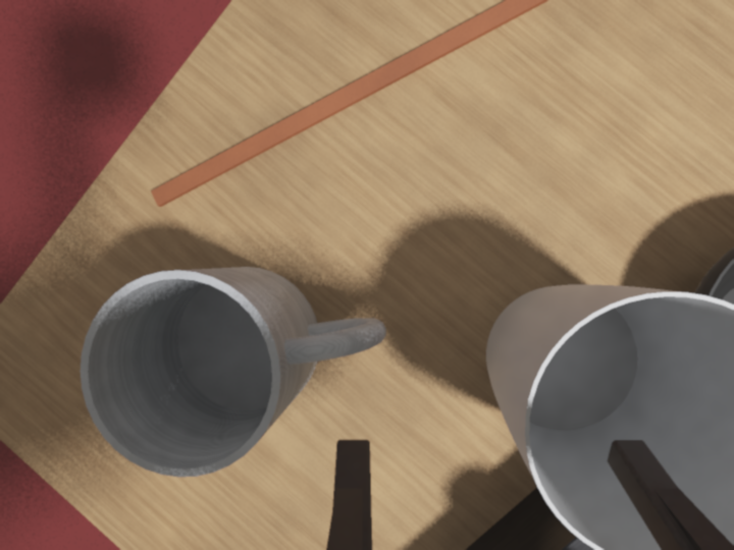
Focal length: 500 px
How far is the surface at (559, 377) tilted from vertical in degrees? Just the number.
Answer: 90
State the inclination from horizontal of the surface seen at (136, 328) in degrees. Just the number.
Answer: 90
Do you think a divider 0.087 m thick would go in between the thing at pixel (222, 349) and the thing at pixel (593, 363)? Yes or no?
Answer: no
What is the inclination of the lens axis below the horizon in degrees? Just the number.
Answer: 84
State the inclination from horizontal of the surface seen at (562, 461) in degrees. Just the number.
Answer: 87
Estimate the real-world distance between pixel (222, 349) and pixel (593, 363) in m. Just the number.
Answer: 0.180
